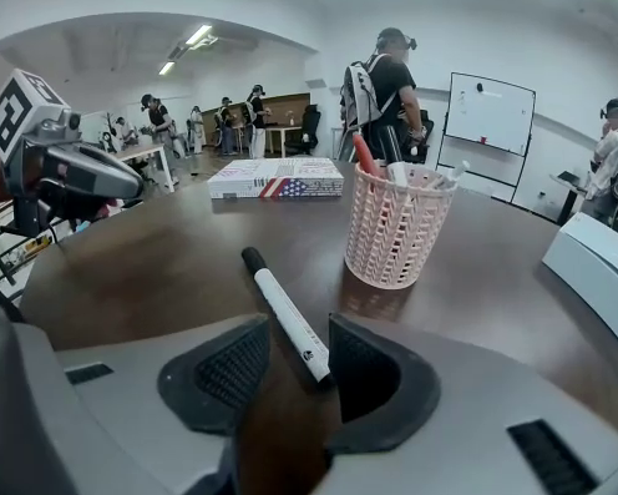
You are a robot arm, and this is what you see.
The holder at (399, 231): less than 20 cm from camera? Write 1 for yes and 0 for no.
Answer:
1
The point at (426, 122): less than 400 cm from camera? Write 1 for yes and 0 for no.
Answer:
1
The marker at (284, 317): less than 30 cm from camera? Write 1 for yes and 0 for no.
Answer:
1
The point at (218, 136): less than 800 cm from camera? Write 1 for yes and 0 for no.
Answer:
1
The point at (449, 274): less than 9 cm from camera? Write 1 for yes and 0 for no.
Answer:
0
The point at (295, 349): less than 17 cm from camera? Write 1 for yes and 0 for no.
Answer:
1
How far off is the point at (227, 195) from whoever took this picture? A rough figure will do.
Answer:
33 cm
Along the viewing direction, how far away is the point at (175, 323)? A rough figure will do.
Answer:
13 cm
